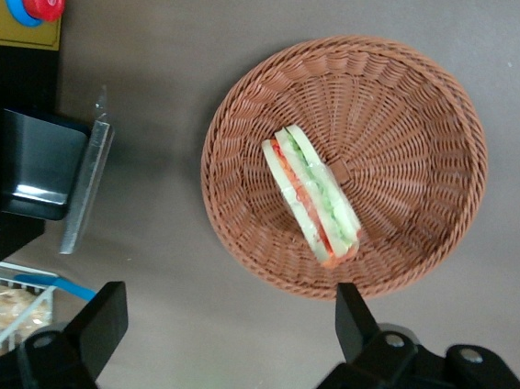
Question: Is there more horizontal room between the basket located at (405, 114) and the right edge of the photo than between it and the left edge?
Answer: No

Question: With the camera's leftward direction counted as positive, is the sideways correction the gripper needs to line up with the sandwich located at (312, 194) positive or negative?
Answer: Negative

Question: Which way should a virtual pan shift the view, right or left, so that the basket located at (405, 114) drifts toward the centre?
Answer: Right

